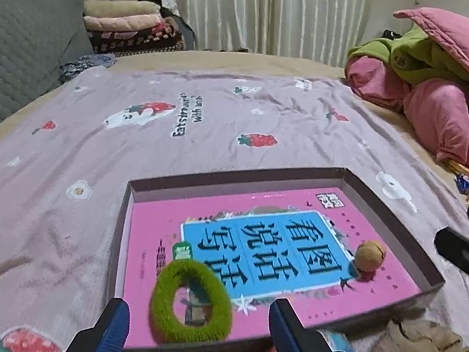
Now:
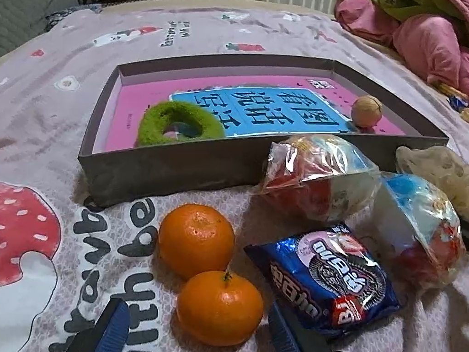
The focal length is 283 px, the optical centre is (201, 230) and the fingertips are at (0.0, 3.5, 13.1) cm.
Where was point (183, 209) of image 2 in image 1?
out of view
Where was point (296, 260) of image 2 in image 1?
out of view
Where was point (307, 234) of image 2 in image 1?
out of view
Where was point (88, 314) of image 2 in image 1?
out of view
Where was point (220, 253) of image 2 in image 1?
out of view
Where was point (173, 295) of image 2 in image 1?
out of view
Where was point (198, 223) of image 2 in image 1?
out of view
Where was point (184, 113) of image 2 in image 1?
[195, 276]
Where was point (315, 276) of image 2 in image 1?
out of view
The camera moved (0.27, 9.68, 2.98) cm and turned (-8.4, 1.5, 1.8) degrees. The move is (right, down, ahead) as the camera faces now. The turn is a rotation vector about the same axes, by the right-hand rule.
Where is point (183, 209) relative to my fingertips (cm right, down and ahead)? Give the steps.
Same point in image 1: out of view, so can't triangulate
Depth ≈ 14.4 cm
Right of the camera = (x − centre x) × depth / focal length = (183 − 201) × 14.4 / 283 = -0.9 cm
Down from the camera = (y − centre y) × depth / focal length = (209 − 230) × 14.4 / 283 = -1.1 cm
From the fingertips = (right, down, depth) − fingertips = (-0.9, -1.1, 14.4) − (0.0, 3.5, 13.1) = (-0.9, -4.6, 1.3) cm
Between the fingers? no
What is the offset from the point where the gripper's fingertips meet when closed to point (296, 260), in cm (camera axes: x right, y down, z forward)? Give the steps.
Same point in image 1: out of view, so can't triangulate
Depth ≈ 12.5 cm
Right of the camera ≈ 4.4 cm
Down from the camera ≈ 1.4 cm
From the fingertips = (right, down, depth) − fingertips = (4.4, 1.4, 12.5) − (0.0, 3.5, 13.1) = (4.4, -2.1, -0.6) cm
Between the fingers? no
